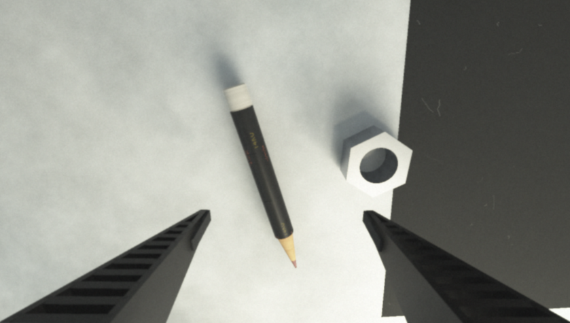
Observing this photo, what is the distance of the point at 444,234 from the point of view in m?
0.20

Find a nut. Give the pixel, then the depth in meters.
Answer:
(384,173), 0.170 meters

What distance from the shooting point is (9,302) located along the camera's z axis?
0.729ft

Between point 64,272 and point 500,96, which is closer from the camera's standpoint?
point 500,96

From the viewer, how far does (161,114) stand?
16.7 cm

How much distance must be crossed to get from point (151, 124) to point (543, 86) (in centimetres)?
26.0

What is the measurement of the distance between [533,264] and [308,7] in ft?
0.90

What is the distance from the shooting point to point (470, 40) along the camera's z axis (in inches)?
6.03

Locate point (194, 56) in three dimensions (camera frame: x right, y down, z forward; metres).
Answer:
(-0.056, -0.065, 0.155)

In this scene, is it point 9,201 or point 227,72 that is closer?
point 227,72

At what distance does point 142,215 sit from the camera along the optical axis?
0.19 metres

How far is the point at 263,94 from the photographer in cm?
16.3

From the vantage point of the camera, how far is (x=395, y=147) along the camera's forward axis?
0.507 feet

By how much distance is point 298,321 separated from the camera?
0.23m

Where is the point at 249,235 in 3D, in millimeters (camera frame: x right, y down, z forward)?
(-29, 59, 200)

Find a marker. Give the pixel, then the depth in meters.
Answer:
[260, 164], 0.163 meters

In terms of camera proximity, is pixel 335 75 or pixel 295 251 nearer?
pixel 335 75

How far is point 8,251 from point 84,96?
156 millimetres

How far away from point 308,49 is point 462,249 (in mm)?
199
